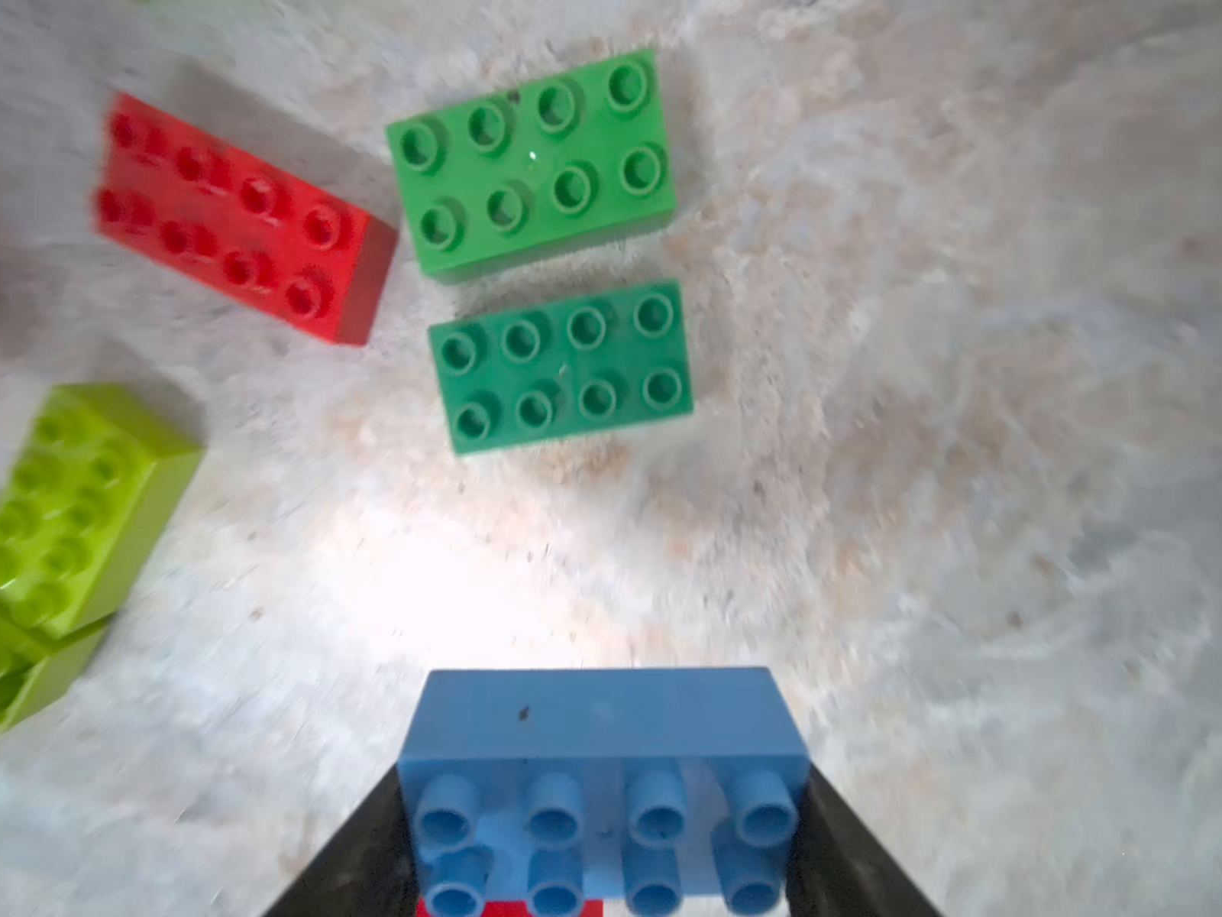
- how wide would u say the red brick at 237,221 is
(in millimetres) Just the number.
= 36
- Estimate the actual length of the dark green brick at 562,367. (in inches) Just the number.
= 2.7
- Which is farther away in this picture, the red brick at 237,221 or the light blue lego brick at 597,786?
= red brick
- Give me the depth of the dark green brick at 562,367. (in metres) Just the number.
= 0.140
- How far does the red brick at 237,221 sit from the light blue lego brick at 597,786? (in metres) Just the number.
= 0.158
